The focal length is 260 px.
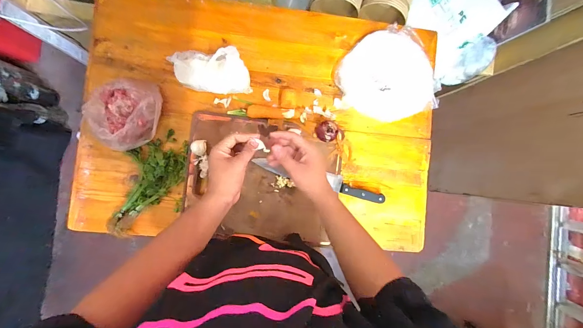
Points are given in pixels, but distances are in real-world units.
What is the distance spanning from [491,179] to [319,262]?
1022 millimetres

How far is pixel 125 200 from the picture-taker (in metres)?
0.609

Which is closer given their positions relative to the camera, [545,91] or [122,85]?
[122,85]

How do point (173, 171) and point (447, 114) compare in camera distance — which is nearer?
point (173, 171)

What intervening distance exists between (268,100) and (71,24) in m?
0.813

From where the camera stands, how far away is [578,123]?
0.809 meters

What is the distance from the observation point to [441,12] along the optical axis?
0.825 m

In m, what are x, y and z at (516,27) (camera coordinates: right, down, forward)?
(0.672, -0.408, 0.774)

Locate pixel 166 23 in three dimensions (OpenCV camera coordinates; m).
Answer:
(-0.309, -0.346, 0.640)

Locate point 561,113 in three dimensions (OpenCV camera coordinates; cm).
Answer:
(90.8, -17.1, 87.3)

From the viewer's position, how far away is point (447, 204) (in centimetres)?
152.2

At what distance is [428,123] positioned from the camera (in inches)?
27.18

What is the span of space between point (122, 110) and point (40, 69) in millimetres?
1092

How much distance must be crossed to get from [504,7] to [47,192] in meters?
1.903

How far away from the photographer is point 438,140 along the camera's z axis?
1.438 meters

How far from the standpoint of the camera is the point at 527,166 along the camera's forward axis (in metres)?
0.990

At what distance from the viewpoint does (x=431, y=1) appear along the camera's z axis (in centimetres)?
81.8

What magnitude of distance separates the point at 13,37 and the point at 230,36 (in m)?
1.095

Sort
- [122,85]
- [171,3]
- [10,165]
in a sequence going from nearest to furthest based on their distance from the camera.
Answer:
[122,85], [171,3], [10,165]

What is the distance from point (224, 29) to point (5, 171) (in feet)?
3.676

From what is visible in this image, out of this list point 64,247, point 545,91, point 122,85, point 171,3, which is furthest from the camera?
point 64,247

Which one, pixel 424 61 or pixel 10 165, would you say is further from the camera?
pixel 10 165

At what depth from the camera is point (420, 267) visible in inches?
67.39
